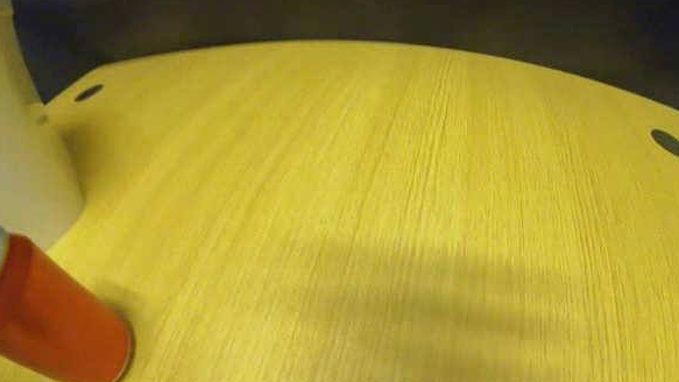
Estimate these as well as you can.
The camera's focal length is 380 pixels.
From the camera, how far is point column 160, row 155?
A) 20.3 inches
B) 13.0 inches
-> B)
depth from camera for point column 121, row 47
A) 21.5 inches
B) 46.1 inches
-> A)
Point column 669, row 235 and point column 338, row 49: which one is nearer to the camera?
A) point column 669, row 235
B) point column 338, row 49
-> A)
